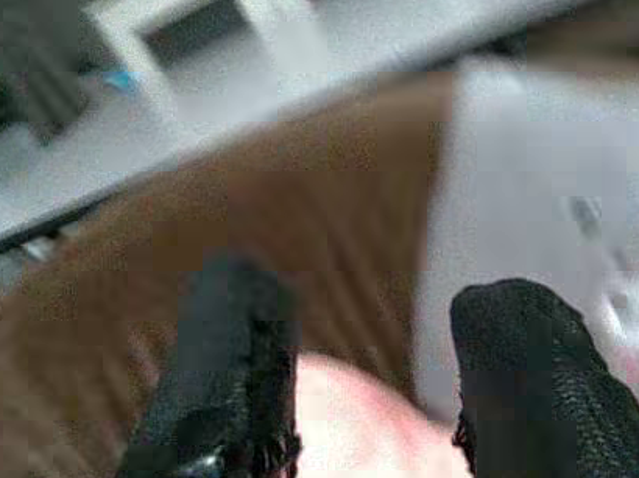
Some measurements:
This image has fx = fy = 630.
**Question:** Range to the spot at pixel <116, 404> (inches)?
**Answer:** Maybe 20.1 in.

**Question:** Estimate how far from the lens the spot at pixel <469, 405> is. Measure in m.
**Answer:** Around 0.086 m.

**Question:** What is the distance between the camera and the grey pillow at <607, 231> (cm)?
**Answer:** Maybe 21.3 cm.

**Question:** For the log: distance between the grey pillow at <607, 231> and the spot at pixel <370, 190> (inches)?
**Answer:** Approximately 10.2 in.

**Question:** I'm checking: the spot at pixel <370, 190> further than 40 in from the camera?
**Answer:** no

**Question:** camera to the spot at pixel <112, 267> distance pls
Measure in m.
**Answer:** 0.532 m.

